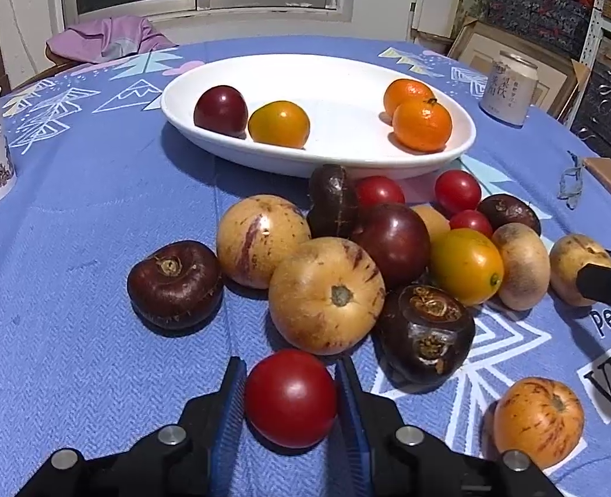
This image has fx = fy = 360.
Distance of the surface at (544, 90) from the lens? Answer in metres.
0.971 m.
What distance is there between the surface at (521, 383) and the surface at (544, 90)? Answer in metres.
1.309 m.
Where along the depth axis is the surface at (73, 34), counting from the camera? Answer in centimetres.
76.8 cm.
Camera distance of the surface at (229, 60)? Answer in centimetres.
33.1 cm.
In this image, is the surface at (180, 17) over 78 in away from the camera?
No.
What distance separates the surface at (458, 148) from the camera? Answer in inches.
8.3 in.
